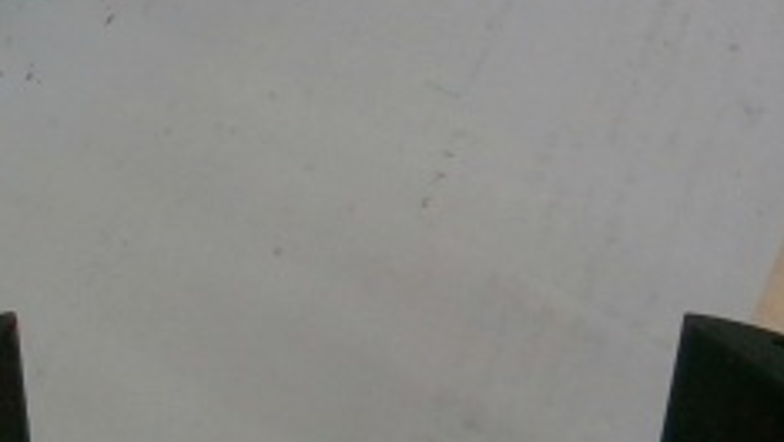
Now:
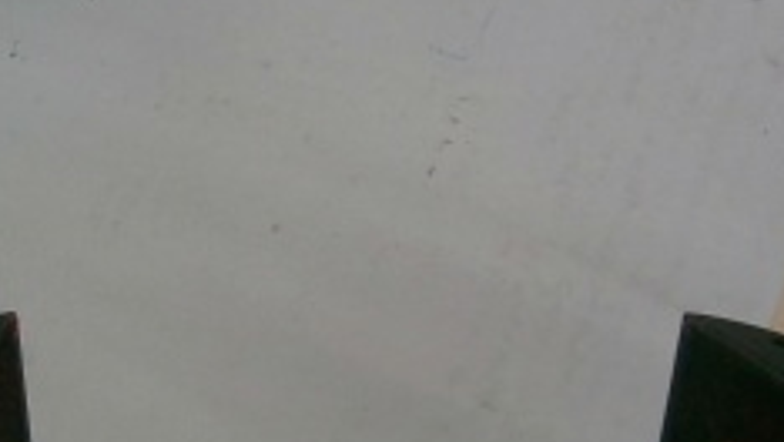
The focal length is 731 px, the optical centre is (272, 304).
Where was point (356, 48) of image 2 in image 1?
[357, 81]
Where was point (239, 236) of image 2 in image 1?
[242, 257]
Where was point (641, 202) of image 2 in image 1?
[621, 236]
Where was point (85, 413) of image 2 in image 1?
[93, 423]
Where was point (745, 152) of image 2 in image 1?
[719, 191]
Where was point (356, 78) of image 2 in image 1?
[356, 110]
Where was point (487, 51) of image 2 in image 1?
[480, 88]
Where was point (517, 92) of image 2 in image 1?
[508, 128]
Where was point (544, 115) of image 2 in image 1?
[532, 151]
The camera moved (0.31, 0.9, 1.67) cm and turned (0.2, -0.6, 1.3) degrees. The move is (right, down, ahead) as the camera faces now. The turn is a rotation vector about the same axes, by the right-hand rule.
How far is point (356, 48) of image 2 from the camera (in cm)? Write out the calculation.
Match in image 1: (357, 81)
Lens distortion: small
With the camera's turn undone = (357, 81) rotated by (-0.2, 0.6, -1.3) degrees = (360, 82)
Parallax in y = 82 - 48 = 34 px
Pixels from centre = 82 - 304 = -222 px
Depth = (focal length · move down - pixels from centre · move ahead) / parallax = (731 · 0.9 - (-222) · 1.67) / 34 = (657.9 - (-370.74)) / 34 = 1028.64 / 34 = 30.3 cm
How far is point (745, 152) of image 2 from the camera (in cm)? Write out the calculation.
Match in image 1: (719, 191)
Lens distortion: small
With the camera's turn undone = (719, 191) rotated by (-0.2, 0.6, -1.3) degrees = (727, 183)
Parallax in y = 183 - 152 = 31 px
Pixels from centre = 183 - 304 = -121 px
Depth = (focal length · move down - pixels from centre · move ahead) / parallax = (731 · 0.9 - (-121) · 1.67) / 31 = (657.9 - (-202.07)) / 31 = 859.97 / 31 = 27.7 cm
